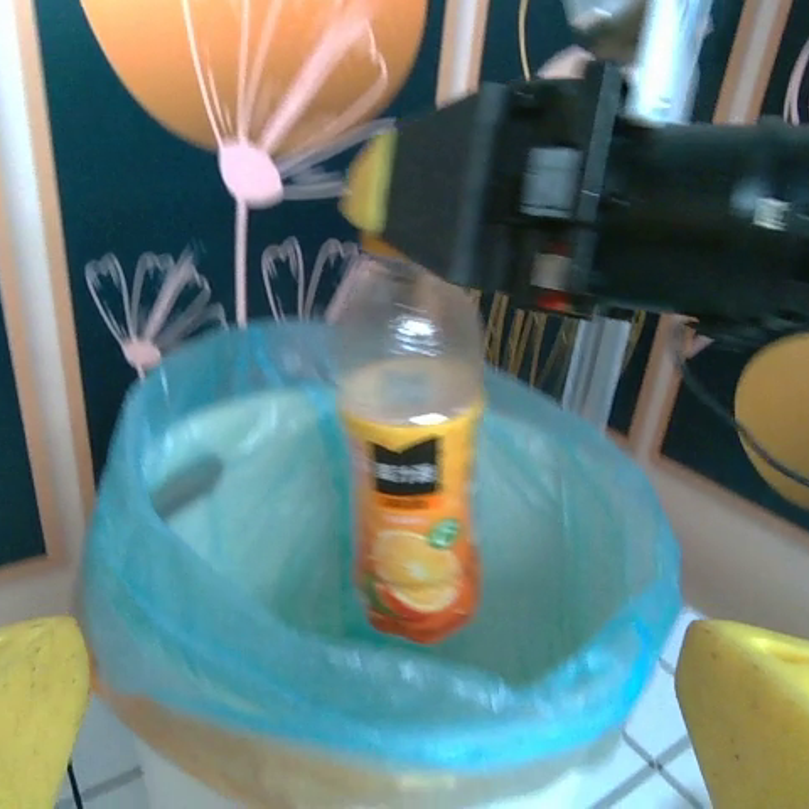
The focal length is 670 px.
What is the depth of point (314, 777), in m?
0.21
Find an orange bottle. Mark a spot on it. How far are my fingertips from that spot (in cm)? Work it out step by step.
Where the fingertips would meet: at (382, 651), depth ≈ 9.4 cm
Orange bottle: at (407, 337), depth ≈ 25.6 cm
Forward = object depth - fingertip depth = 25.6 - 9.4 = 16.2 cm
Right of the fingertips ≈ 1.2 cm
Down from the fingertips ≈ -6.1 cm
Total distance = √(forward² + right² + down²) = √(16.2² + 1.2² + (-6.1)²) = 17.4 cm
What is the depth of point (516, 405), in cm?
40.1
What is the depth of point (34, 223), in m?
0.44
